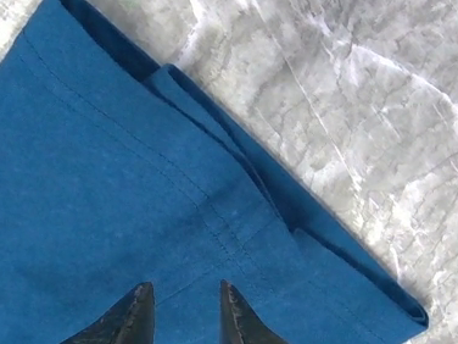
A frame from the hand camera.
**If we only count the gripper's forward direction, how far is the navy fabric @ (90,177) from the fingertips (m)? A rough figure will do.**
It's 0.07 m.

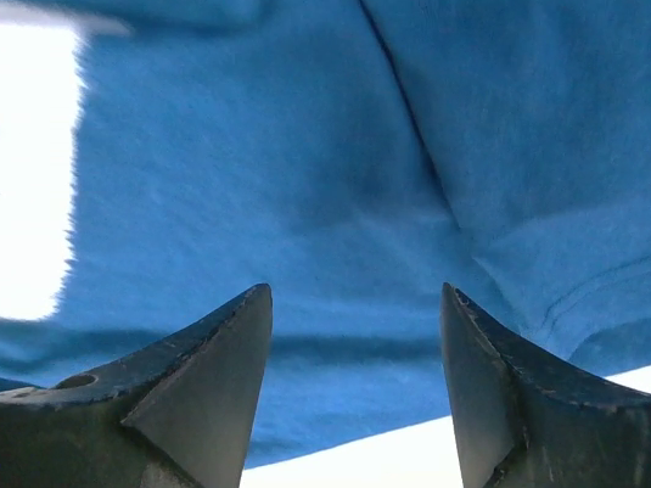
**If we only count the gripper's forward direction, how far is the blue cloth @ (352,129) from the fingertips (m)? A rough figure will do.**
It's 0.04 m.

